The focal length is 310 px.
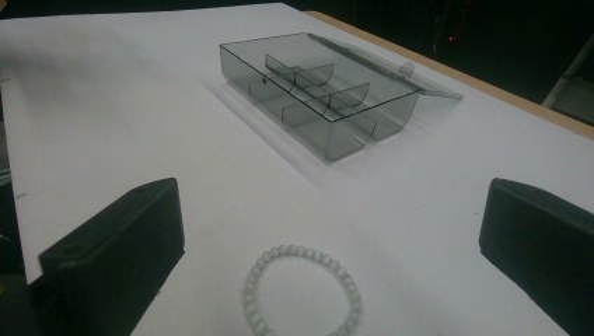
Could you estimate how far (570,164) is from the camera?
1.016 feet

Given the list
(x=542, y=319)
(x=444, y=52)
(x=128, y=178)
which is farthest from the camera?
(x=444, y=52)

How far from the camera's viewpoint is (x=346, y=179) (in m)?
0.255

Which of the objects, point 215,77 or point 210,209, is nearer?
point 210,209

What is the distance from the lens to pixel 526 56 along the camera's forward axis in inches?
62.42

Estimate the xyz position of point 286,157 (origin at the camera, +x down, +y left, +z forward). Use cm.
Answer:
(-0.9, 0.9, 26.9)

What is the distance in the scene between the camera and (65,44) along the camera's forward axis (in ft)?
1.309

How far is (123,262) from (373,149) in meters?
0.259

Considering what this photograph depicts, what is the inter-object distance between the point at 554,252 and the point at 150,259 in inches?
3.45

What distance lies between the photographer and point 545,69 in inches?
59.10

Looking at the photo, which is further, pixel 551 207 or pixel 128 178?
pixel 128 178

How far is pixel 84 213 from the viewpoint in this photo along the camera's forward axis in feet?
0.653

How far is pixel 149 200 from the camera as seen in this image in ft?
0.228

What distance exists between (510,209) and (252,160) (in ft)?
0.686

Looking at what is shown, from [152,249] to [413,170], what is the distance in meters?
0.249

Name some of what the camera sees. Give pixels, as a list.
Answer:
- bracelet (304, 293)

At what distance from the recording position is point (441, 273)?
195 millimetres

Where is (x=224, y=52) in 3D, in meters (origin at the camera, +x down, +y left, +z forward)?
(-0.124, 0.077, 0.327)
